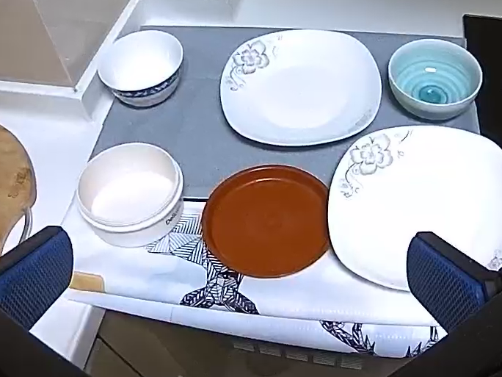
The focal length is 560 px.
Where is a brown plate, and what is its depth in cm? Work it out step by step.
Location: (266, 220)
Edges: (200, 224), (327, 219)
Apparent span = √((327 - 200)² + (224 - 219)²) = 127 px
Actual span ≈ 13.7 cm
Distance = focal length × actual span / apparent span = 560 × 13.7 / 127 = 60.4 cm
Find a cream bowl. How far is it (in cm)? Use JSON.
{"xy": [131, 195], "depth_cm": 62.6}
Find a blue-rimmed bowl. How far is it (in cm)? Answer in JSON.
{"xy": [142, 66], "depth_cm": 73.1}
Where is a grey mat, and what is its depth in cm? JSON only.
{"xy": [202, 121], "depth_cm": 71.6}
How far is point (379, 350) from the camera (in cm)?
49.7
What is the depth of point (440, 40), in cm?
69.2
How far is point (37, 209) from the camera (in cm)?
65.9
